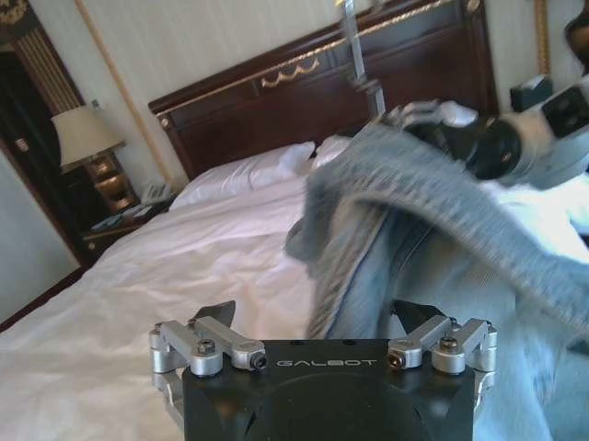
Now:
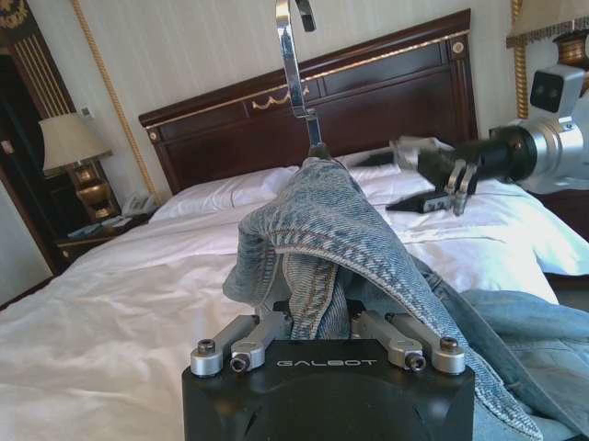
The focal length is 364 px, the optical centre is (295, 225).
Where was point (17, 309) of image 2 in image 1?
[58, 302]
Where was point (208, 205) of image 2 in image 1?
[226, 188]
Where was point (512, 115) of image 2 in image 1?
[533, 71]
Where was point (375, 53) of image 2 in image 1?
[386, 17]
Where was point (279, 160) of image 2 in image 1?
[292, 137]
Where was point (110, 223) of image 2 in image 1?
[131, 213]
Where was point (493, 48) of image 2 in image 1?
[511, 2]
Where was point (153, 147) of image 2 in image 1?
[165, 134]
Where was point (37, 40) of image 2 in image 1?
[39, 34]
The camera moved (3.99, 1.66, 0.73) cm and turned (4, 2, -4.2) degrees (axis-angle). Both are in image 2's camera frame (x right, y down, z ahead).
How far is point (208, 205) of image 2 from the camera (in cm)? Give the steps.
Same point in image 1: (226, 188)
Lens distortion: small
Without the rotation = (226, 188) rotated by (-4, -2, 4.2) degrees = (215, 208)
Parallax in x = 215 - 208 = 7 px, too small to triangulate
Estimated depth: about 198.4 cm
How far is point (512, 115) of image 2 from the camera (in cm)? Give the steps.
Same point in image 1: (533, 71)
Lens distortion: small
Without the rotation = (533, 71) rotated by (-4, -2, 4.2) degrees = (519, 119)
Parallax in x = 519 - 512 = 7 px, too small to triangulate
Estimated depth: about 176.1 cm
